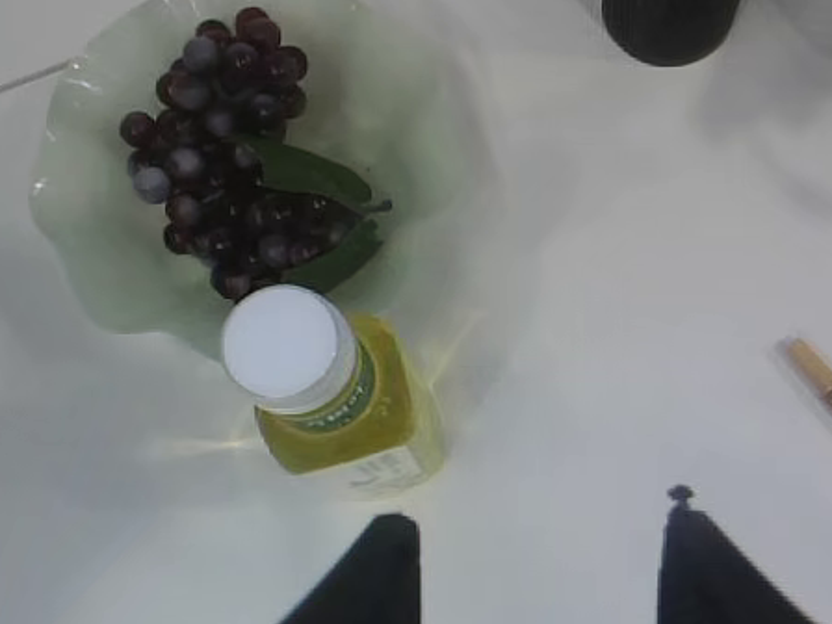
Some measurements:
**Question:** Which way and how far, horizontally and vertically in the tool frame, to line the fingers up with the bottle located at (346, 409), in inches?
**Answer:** Move the gripper 2.6 inches to the left and 2.7 inches down.

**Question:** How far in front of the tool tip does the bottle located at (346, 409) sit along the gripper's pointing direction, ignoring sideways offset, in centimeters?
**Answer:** 19.4 centimeters more.

